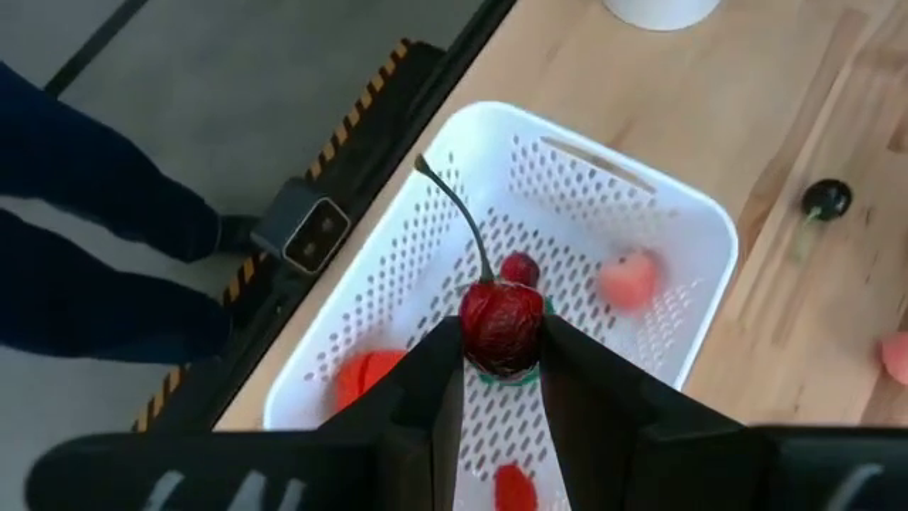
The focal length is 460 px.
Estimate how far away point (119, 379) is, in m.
1.162
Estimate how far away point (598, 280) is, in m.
0.272
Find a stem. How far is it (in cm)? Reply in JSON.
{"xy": [423, 169], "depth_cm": 23.1}
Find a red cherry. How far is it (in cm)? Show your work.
Location: (518, 271)
Edges: (503, 263), (540, 273)
Span in the image = sqrt((540 - 503)**2 + (273 - 263)**2) = 38 px
True span ~ 2.2 cm
Depth = focal length * true span / span in the image = 460 * 2.2 / 38 = 26.6 cm
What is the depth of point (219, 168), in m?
1.313
